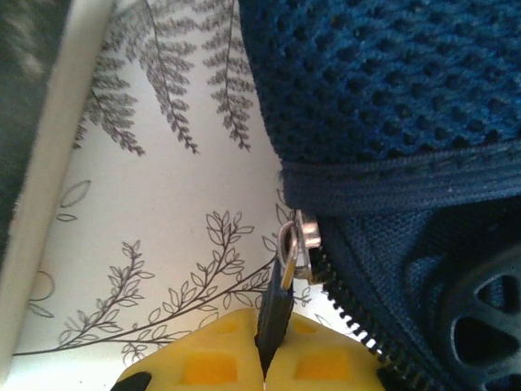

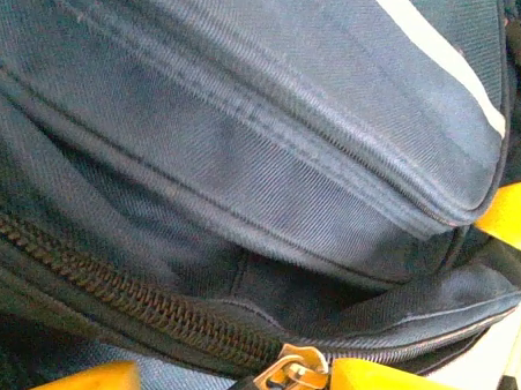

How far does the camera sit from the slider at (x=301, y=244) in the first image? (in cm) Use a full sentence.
The slider at (x=301, y=244) in the first image sits about 5.9 centimeters away.
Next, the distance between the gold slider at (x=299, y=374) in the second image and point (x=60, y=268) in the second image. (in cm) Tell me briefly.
About 5.2 centimeters apart.
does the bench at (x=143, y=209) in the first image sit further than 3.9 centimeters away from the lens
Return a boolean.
True
